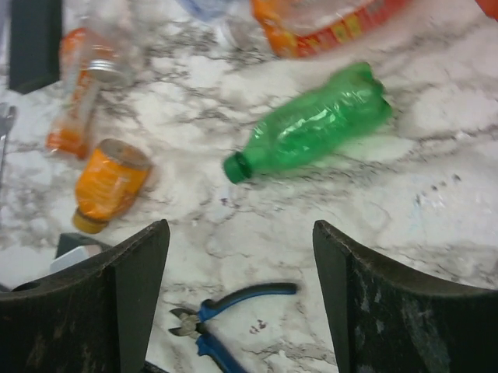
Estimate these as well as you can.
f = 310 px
Only counting the approach direction, the green bottle at pixel x=346, y=109 is forward of the fingertip plane by 13 centimeters.
Only counting the approach direction, the orange bottle at pixel x=117, y=171 is forward of the fingertip plane by 15 centimeters.
The horizontal offset in the image from the tool tip to the orange bottle at pixel x=117, y=171 is 14 centimeters left.
Centering the tool tip on the green bottle at pixel x=346, y=109 calls for a sideways translation of 8 centimeters right.
